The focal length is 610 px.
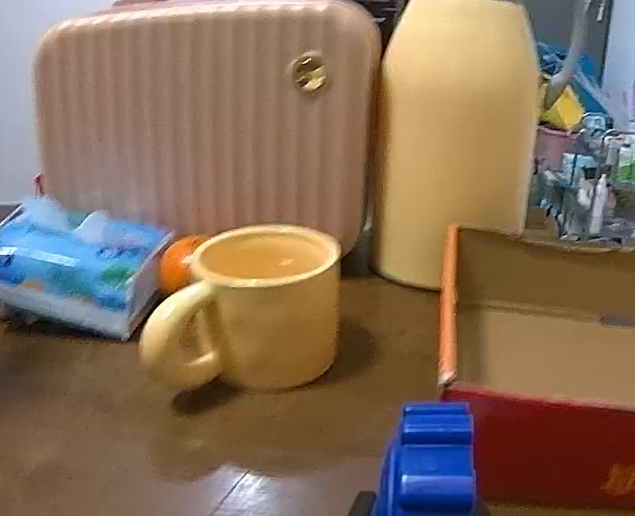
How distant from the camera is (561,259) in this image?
460 mm

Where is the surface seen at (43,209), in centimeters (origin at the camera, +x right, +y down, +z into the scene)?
(-22.1, -4.5, 45.5)

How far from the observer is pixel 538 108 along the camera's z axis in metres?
0.501

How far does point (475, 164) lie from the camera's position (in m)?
0.486

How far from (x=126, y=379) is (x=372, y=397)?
17.0cm

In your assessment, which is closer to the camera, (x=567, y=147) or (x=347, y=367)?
(x=347, y=367)

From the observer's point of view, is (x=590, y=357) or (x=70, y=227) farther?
(x=70, y=227)

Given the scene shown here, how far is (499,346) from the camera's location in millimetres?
434

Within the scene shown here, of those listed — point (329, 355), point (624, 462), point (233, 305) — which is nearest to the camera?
point (624, 462)

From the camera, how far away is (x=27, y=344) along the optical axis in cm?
44.7

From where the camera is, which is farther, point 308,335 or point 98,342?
point 98,342

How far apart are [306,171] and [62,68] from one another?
9.53 inches

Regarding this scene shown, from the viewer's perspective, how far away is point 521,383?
38.9cm

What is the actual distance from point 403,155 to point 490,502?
0.985 ft

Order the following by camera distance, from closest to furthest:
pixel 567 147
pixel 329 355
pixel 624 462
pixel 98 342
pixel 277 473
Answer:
pixel 624 462, pixel 277 473, pixel 329 355, pixel 98 342, pixel 567 147

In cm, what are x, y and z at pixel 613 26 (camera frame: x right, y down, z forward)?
(138.4, -120.4, 260.3)

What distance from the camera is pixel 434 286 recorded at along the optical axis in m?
0.520

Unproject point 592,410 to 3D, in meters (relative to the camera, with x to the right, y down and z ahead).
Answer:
(0.124, 0.068, 0.250)

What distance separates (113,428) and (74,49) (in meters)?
0.328

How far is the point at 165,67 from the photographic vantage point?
48.4 centimetres

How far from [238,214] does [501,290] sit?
233 millimetres

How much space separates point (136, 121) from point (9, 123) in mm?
2863

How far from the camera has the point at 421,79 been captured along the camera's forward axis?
472 mm
